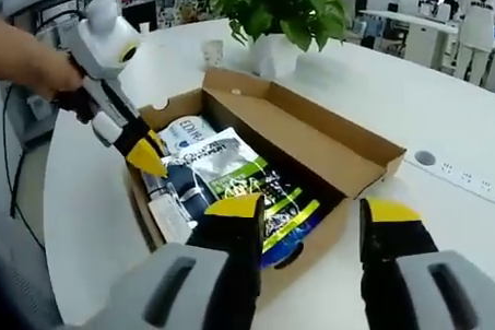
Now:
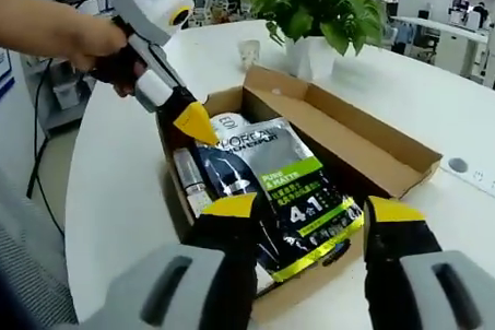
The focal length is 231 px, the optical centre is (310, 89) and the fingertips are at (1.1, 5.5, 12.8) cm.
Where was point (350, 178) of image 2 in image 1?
[305, 177]
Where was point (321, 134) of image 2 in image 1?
[279, 135]
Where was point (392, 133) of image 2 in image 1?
[355, 130]
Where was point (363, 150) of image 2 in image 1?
[324, 147]
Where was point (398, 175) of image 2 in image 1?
[358, 171]
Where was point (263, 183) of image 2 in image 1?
[213, 188]
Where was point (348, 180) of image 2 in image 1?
[302, 179]
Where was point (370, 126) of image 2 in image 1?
[333, 123]
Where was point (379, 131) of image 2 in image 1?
[342, 128]
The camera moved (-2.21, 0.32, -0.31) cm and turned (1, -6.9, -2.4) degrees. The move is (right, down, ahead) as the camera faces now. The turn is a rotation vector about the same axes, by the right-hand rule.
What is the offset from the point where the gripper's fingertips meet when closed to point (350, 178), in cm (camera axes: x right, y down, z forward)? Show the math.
In image 1: (305, 177)
Lens distortion: too large to triangulate
Depth: about 21.7 cm
Right of the camera: about 4.0 cm
Down from the camera: about 8.9 cm
From the fingertips = (right, down, depth) - fingertips = (4.0, 8.9, 21.7) - (1.1, 5.5, 12.8) = (2.9, 3.4, 8.9) cm
Would the fingertips close on that exact spot? no
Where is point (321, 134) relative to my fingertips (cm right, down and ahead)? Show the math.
In image 1: (279, 135)
Lens distortion: too large to triangulate
Depth: about 31.3 cm
Right of the camera: about 1.6 cm
Down from the camera: about 6.3 cm
From the fingertips = (right, down, depth) - fingertips = (1.6, 6.3, 31.3) - (1.1, 5.5, 12.8) = (0.5, 0.8, 18.5) cm
Would the fingertips close on that exact spot? no
